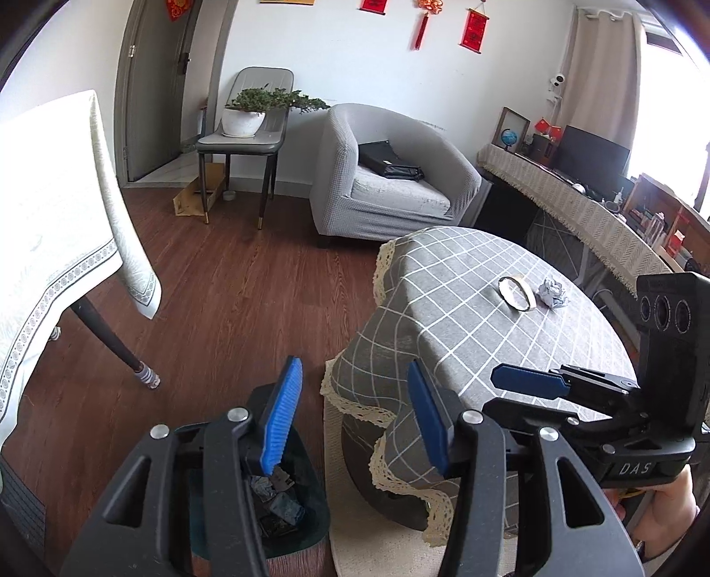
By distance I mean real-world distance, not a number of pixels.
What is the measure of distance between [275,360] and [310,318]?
8.25 inches

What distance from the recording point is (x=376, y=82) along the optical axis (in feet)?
4.007

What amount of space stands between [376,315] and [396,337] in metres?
0.051

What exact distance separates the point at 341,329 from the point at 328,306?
11.3 cm

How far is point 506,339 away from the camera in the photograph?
26.7 cm

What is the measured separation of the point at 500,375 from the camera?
157 mm

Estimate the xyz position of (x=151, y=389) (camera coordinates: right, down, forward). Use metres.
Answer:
(-0.568, 0.268, 0.581)

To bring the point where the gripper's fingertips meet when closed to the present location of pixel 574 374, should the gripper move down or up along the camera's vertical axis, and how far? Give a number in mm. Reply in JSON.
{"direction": "down", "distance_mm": 22}

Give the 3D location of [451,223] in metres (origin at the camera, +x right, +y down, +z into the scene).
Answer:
(0.475, -0.337, 1.223)

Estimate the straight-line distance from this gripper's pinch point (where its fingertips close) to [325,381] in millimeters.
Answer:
308

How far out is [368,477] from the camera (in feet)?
1.515

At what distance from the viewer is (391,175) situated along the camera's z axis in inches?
46.63

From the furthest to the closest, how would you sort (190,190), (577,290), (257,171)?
(257,171), (190,190), (577,290)

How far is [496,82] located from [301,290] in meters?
1.755

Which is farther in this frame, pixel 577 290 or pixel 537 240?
pixel 537 240

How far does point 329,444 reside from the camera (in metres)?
0.613

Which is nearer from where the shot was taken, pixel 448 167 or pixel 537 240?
pixel 448 167

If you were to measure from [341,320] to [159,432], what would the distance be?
0.900m

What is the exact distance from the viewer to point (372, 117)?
4.236ft

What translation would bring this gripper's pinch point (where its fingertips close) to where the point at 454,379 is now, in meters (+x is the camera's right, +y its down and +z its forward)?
(0.085, 0.037, 0.080)

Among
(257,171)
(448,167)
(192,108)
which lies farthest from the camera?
(192,108)

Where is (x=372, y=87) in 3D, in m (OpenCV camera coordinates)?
(0.117, -1.192, 1.240)

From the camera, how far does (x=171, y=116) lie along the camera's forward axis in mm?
1673

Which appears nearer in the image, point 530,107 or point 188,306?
point 188,306

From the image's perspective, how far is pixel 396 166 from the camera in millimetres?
1184

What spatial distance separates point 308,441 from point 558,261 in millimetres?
1671

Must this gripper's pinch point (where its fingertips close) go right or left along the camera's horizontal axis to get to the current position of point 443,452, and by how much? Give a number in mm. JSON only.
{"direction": "right", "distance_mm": 26}
